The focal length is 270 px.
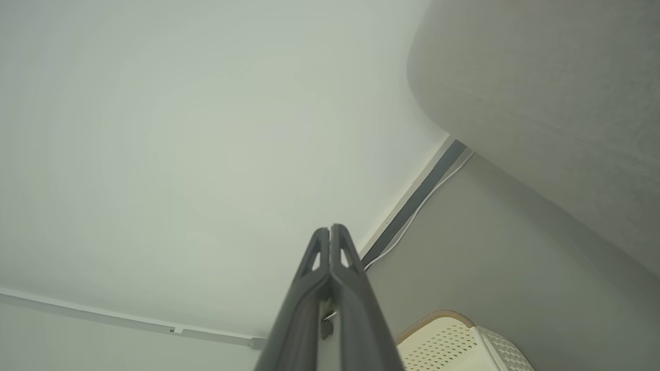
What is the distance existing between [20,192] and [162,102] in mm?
417

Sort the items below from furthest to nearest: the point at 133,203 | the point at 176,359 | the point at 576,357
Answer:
1. the point at 176,359
2. the point at 133,203
3. the point at 576,357

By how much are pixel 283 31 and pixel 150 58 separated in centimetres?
25.8

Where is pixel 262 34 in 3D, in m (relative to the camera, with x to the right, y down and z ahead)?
(-0.130, -0.287, 0.535)

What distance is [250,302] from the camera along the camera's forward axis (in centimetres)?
88.8

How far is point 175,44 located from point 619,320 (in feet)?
2.743

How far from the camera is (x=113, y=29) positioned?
0.486m

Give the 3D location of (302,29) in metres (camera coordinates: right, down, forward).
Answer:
(-0.054, -0.300, 0.542)

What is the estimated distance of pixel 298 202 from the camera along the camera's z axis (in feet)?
2.397

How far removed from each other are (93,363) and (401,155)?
3.308ft

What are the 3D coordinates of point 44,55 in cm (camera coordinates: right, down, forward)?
(-52.4, -24.1, 48.0)

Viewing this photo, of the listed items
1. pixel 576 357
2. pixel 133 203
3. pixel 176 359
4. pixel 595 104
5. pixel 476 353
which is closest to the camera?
pixel 595 104

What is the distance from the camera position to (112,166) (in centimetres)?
59.7

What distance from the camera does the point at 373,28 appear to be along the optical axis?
0.564 metres

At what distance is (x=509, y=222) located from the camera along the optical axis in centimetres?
53.8

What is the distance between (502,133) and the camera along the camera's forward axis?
10.15 inches

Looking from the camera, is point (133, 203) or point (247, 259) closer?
point (133, 203)

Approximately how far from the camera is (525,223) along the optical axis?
0.510 metres

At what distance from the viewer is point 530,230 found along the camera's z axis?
1.632ft

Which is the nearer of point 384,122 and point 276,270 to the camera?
point 384,122

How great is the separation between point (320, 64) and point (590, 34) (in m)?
0.472

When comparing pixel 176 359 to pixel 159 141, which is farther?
pixel 176 359

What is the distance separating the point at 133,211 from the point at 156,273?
0.719 feet
